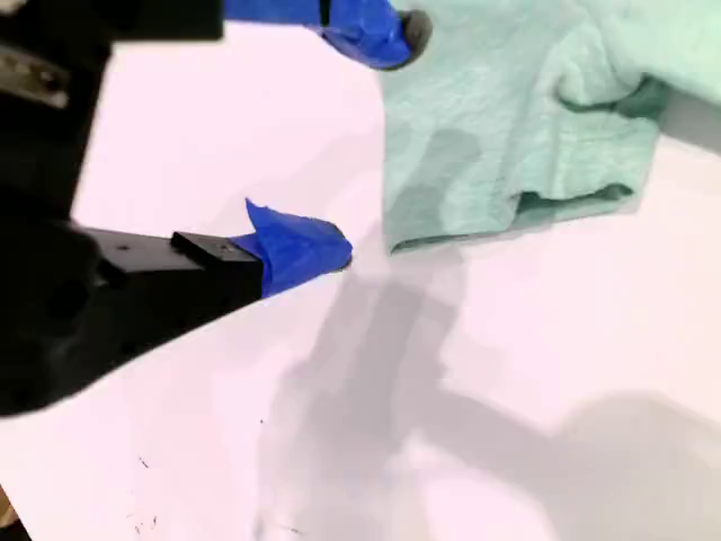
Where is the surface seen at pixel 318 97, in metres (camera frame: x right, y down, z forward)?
(-0.017, -0.067, 0.165)

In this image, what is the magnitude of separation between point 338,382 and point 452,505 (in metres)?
0.052

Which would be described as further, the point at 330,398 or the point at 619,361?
the point at 330,398

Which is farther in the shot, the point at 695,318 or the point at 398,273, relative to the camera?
the point at 398,273

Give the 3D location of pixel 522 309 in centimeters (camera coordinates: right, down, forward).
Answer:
(4.3, 0.9, 12.2)

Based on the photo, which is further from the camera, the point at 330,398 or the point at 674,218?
the point at 330,398

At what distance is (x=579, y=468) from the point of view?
0.108 metres

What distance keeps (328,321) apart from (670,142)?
0.113 meters

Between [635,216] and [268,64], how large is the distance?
0.490 ft

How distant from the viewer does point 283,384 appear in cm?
16.6

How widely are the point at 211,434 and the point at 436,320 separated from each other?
111 mm

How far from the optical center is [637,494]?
101 millimetres

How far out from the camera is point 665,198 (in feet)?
0.343

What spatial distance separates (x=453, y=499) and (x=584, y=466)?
0.126 ft

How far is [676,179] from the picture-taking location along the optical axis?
0.340 feet

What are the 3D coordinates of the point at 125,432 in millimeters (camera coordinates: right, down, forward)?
(-115, 75, 212)

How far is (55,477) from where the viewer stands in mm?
235

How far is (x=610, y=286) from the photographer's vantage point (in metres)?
0.110

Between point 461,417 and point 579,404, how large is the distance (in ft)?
0.107

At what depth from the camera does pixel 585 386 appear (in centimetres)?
11.0

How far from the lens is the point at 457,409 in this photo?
0.424ft
